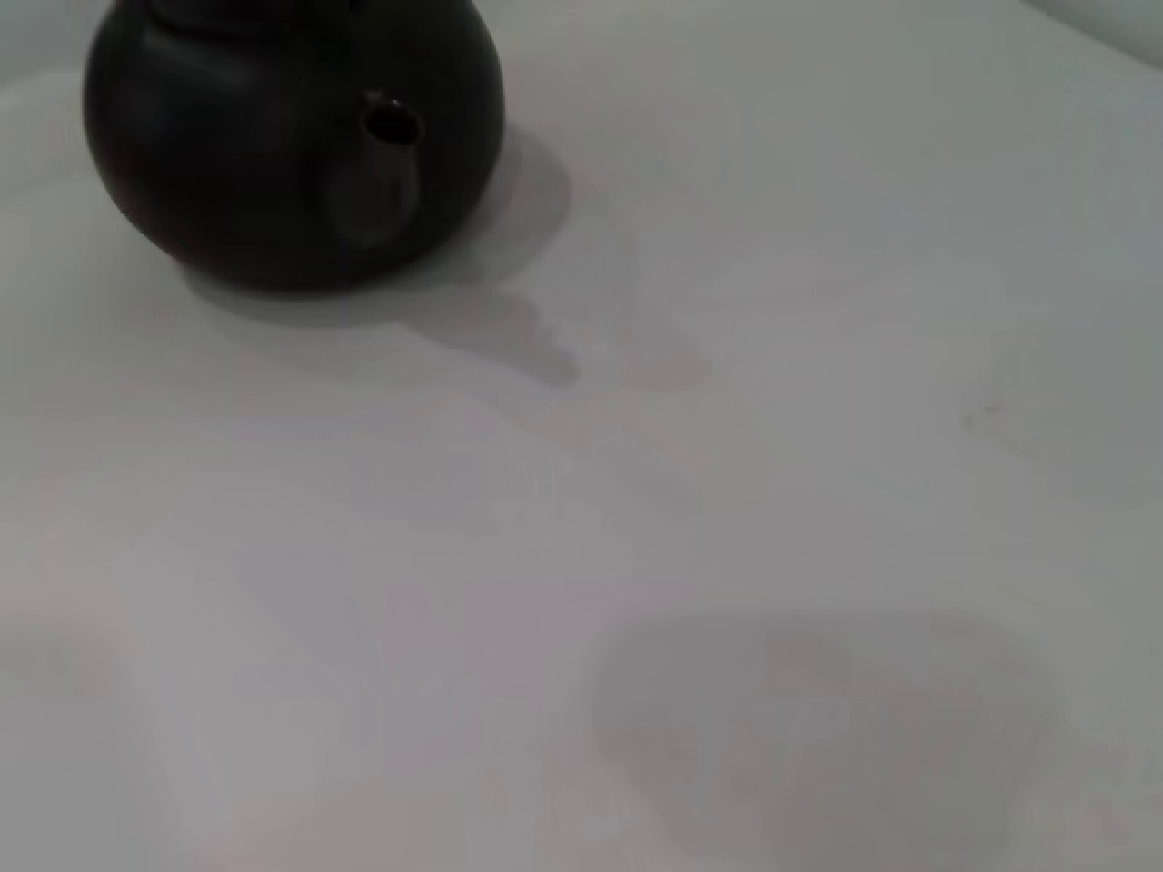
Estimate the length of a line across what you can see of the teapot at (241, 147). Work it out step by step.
Real span: about 12.6 cm
Edge pixels: (89, 147), (500, 147)
Span in pixels = 500 - 89 = 411 px
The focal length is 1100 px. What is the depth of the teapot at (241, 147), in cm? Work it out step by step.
Depth = focal length * real span / span in pixels = 1100 * 12.6 / 411 = 33.7 cm
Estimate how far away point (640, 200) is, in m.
0.402
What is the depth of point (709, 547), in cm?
29.1
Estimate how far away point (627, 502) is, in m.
0.304
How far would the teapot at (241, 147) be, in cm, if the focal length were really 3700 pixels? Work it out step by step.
Depth = focal length * real span / span in pixels = 3700 * 12.6 / 411 = 113.4 cm
